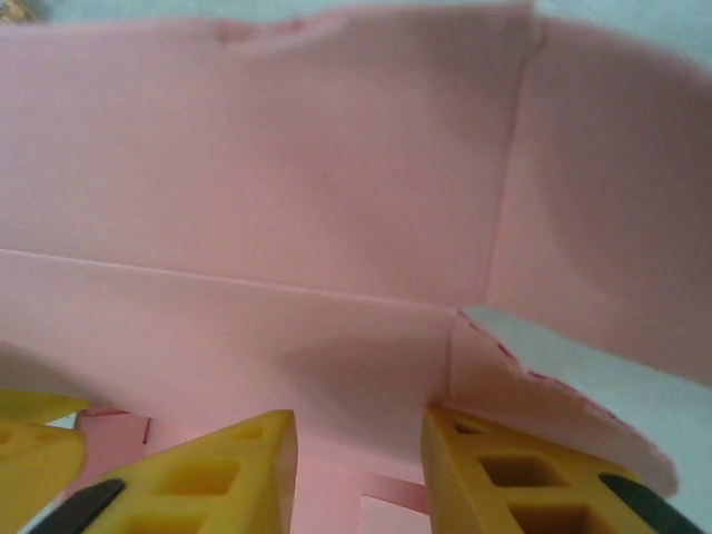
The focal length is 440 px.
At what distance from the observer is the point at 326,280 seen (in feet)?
0.27

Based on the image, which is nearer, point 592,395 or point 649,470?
point 649,470

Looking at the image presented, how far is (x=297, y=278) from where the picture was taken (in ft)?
0.27

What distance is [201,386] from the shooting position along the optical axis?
4.89 inches

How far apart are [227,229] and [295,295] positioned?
18 millimetres

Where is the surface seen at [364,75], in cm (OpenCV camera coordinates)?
(0.2, -2.7, 6.1)

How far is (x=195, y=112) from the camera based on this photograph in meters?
0.07

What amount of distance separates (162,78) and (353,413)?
3.26 inches

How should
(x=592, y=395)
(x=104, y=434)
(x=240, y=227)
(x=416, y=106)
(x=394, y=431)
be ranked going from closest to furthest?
(x=416, y=106), (x=240, y=227), (x=394, y=431), (x=592, y=395), (x=104, y=434)

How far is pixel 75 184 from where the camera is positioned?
0.09 meters

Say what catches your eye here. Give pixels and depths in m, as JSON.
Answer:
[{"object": "box", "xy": [278, 167], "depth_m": 0.073}]

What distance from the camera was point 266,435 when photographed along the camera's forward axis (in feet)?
0.26

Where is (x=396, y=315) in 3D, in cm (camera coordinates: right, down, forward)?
(0.8, 0.9, 8.0)

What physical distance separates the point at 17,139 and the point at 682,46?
0.784ft

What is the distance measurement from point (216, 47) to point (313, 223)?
31 mm

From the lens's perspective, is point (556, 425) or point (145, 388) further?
point (145, 388)

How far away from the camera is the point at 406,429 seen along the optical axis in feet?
0.35

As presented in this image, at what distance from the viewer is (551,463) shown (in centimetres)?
6.7
